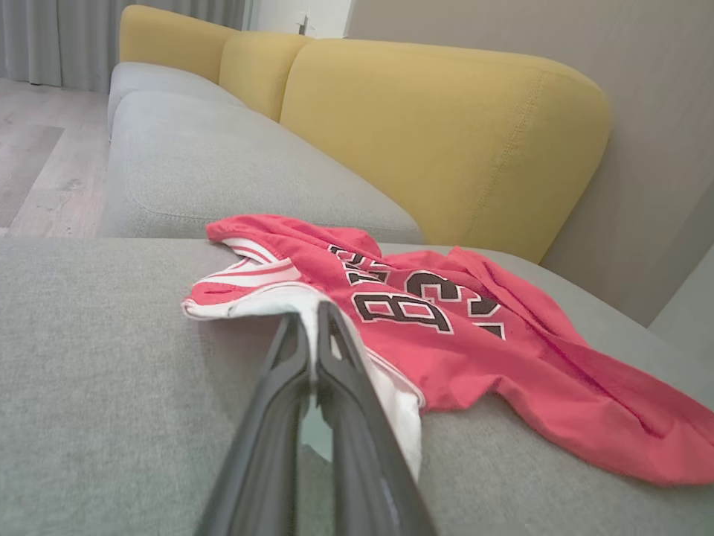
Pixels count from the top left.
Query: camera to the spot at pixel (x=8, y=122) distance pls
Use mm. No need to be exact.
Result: Around 1545 millimeters
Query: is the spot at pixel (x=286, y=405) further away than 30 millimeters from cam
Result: Yep
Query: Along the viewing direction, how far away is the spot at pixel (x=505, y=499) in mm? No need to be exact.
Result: Around 188 millimeters
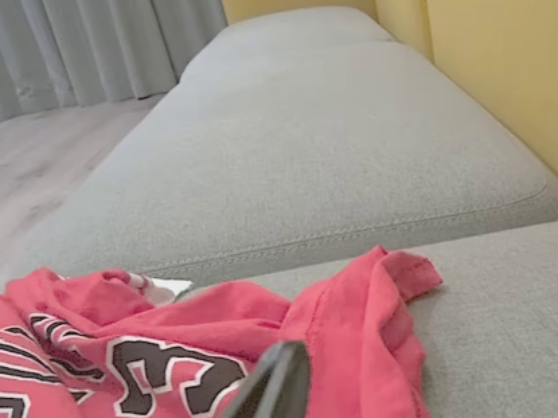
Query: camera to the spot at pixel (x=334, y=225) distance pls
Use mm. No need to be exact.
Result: Around 602 millimeters
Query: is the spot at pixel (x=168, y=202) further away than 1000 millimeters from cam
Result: Nope
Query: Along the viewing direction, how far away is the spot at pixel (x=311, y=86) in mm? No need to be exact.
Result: Around 1053 millimeters
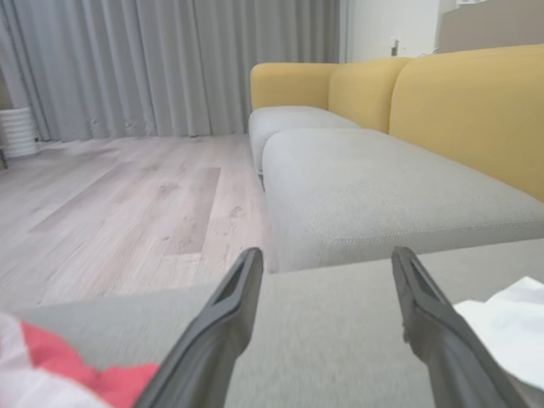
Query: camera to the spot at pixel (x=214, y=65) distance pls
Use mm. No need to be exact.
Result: Around 3351 millimeters
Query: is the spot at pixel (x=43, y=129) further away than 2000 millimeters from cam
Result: Yep
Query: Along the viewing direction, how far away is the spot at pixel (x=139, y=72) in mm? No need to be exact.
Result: Around 3326 millimeters
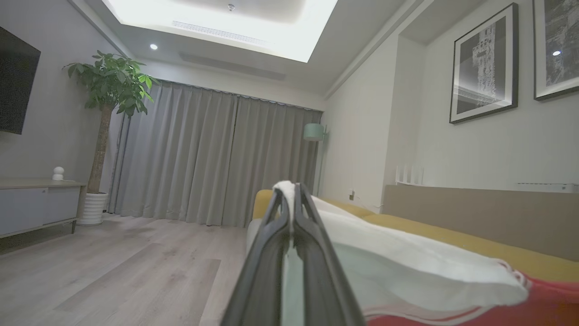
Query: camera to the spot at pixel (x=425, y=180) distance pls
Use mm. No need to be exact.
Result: Around 1650 millimeters
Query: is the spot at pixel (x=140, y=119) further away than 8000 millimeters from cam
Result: Nope
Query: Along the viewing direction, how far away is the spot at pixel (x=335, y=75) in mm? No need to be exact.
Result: Around 3015 millimeters
